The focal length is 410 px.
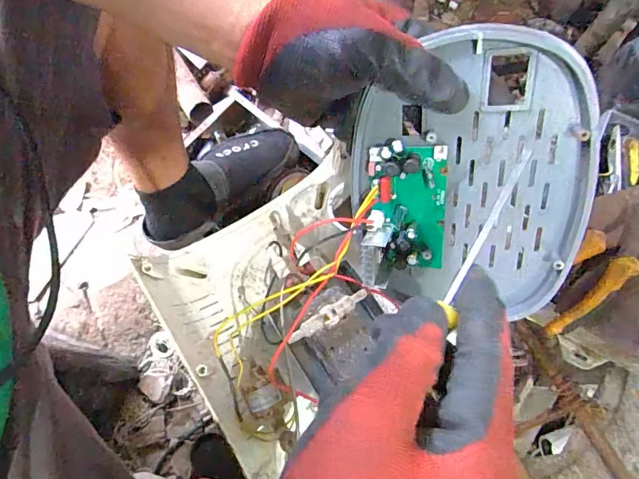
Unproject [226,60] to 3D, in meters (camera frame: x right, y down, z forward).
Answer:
(-0.059, -0.114, 0.262)

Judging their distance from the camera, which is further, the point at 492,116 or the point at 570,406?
the point at 570,406

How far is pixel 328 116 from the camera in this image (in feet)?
0.924

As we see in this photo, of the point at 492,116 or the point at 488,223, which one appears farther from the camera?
the point at 488,223

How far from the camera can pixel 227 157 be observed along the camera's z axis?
664 mm

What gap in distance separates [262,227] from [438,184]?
19.3cm

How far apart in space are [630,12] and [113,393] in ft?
3.842

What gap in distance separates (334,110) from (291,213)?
0.504ft

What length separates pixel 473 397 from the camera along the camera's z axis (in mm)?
164

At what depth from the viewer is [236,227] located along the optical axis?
1.333ft

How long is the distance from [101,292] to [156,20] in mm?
604

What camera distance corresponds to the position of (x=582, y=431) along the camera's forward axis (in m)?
0.362

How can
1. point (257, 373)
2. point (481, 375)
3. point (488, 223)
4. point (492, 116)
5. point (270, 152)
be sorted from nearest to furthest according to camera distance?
1. point (481, 375)
2. point (492, 116)
3. point (488, 223)
4. point (257, 373)
5. point (270, 152)

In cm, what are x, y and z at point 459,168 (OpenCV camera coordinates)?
(9.3, -4.7, 27.1)

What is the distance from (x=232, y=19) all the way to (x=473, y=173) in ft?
0.579

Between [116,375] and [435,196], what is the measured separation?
2.095ft

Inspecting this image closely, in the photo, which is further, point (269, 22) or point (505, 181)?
point (505, 181)

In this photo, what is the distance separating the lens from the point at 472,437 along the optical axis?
15.6cm

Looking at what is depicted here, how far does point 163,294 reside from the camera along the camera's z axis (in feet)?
1.112

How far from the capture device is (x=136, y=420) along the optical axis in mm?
670

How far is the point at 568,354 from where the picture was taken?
375 millimetres

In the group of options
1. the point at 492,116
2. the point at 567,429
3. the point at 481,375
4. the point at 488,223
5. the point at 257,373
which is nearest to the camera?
the point at 481,375

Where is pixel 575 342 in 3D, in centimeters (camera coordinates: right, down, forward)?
(23.4, 9.4, 37.5)
